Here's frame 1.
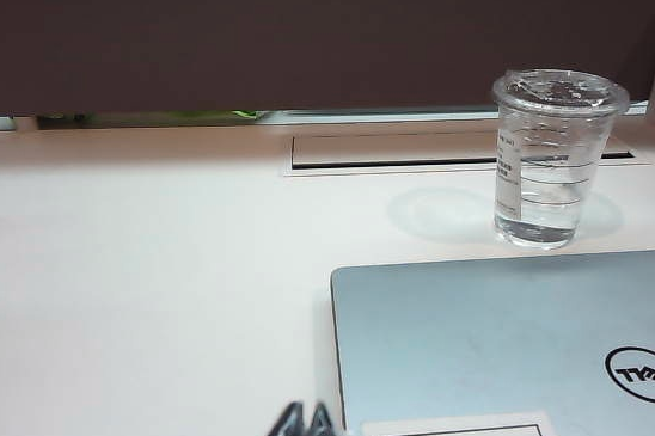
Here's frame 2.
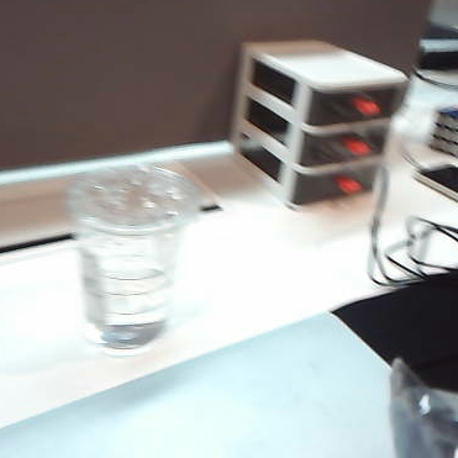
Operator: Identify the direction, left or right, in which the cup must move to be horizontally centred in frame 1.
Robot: Left
